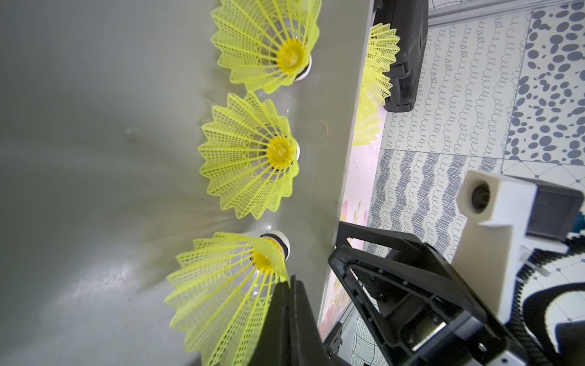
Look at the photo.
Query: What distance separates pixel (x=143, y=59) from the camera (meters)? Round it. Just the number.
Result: 0.09
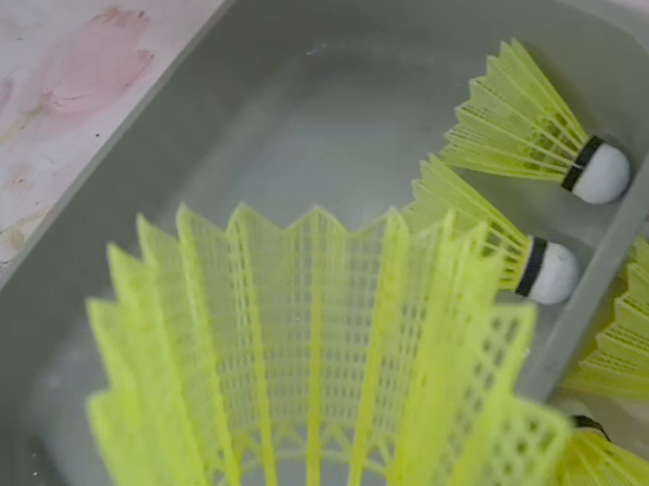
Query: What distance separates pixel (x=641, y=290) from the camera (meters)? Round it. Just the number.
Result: 0.22
